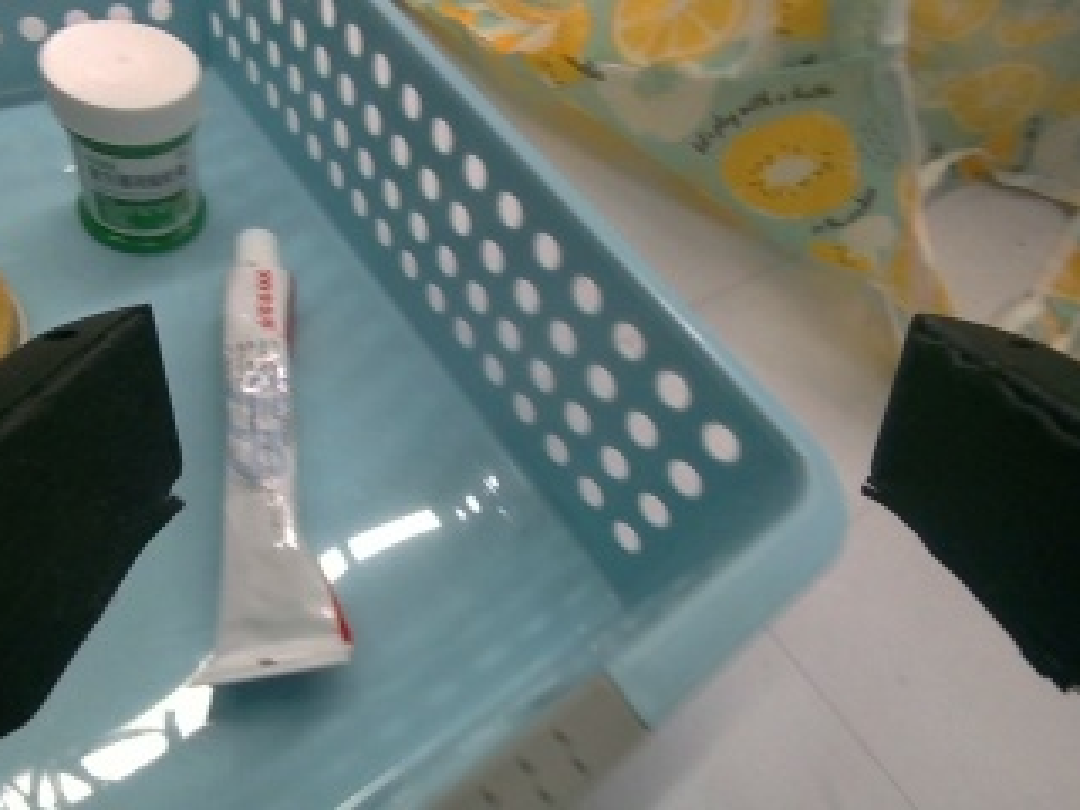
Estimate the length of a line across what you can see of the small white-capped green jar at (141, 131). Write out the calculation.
True size ≈ 3.4 cm
Opposite edges: (75, 148), (196, 118)
Size in the image = √((196 - 75)² + (148 - 118)²) = 125 px
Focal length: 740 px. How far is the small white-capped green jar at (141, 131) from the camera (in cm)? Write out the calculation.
Depth = focal length × true size / size in the image = 740 × 3.4 / 125 = 20.1 cm
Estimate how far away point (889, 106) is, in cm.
22.7
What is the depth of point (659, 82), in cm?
25.6
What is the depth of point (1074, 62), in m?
0.347
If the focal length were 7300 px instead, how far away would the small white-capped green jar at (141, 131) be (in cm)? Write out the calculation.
Depth = focal length × true size / size in the image = 7300 × 3.4 / 125 = 198.6 cm
